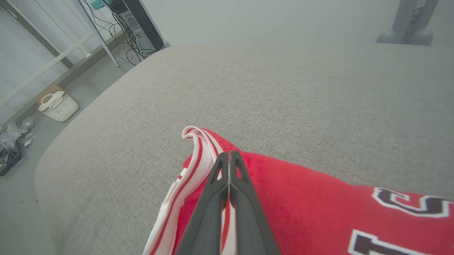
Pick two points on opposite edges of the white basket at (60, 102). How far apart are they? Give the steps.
Physical span ≈ 21.6 cm
Endpoints: (47, 115), (69, 94)
Span in pixels = √((69 − 47)² + (115 − 94)²) = 30 px
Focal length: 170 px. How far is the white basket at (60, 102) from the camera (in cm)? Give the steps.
Depth = focal length × physical span / span in pixels = 170 × 21.6 / 30 = 122.4 cm
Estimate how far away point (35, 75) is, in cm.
150.9
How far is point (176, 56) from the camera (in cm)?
43.5
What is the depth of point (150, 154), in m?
0.222
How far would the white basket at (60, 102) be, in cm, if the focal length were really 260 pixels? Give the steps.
Depth = focal length × physical span / span in pixels = 260 × 21.6 / 30 = 187.2 cm
